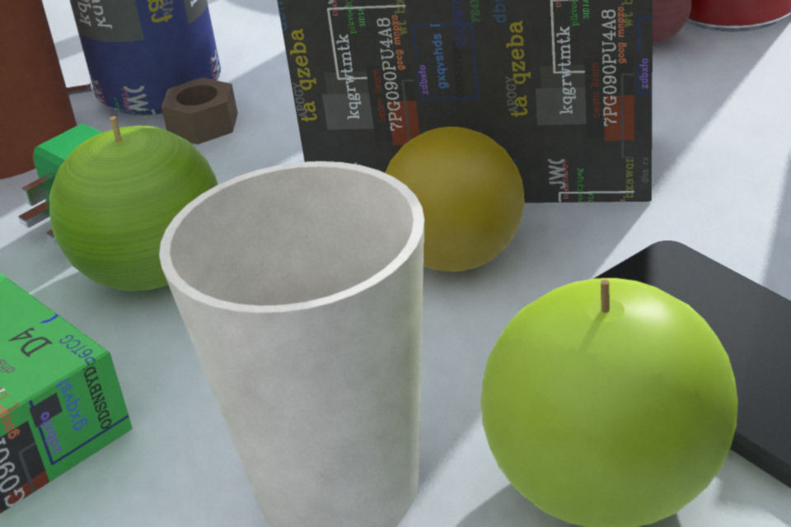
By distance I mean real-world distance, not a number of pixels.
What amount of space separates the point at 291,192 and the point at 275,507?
9.8cm

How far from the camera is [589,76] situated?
52.6 centimetres

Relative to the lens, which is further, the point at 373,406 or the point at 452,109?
the point at 452,109

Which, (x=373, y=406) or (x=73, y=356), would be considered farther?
(x=73, y=356)

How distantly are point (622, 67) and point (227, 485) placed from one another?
224 millimetres

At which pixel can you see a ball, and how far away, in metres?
(461, 195), 0.494 metres

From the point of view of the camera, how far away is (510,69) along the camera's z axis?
52.9 centimetres

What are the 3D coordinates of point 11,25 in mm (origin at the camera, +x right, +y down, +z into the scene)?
(-174, -107, 600)

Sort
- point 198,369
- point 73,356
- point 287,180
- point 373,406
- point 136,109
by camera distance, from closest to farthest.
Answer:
point 373,406
point 287,180
point 73,356
point 198,369
point 136,109

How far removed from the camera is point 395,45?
530 millimetres

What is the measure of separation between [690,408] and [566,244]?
0.568 feet

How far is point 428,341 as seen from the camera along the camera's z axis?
19.56 inches

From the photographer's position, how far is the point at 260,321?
352 mm

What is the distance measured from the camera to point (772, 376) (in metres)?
0.45

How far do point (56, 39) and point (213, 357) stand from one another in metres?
0.44

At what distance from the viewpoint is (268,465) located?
397mm

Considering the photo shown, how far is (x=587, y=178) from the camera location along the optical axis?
0.55 metres

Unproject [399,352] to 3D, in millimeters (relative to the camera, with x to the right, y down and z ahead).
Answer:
(1, 25, 380)
